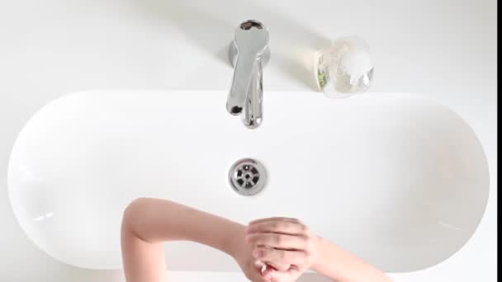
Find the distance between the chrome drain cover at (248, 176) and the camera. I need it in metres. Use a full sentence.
The chrome drain cover at (248, 176) has a depth from the camera of 1.24 m.
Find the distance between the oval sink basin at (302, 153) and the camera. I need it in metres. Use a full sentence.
The oval sink basin at (302, 153) has a depth from the camera of 1.23 m.
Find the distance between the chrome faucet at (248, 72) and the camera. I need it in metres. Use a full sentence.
The chrome faucet at (248, 72) has a depth from the camera of 0.99 m.
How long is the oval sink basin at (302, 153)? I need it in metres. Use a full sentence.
The length of the oval sink basin at (302, 153) is about 0.78 m.
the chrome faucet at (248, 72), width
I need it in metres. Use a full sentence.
The width across the chrome faucet at (248, 72) works out to 0.04 m.
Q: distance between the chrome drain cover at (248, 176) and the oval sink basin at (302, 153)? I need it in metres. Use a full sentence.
The direct distance between the chrome drain cover at (248, 176) and the oval sink basin at (302, 153) works out to 0.10 m.
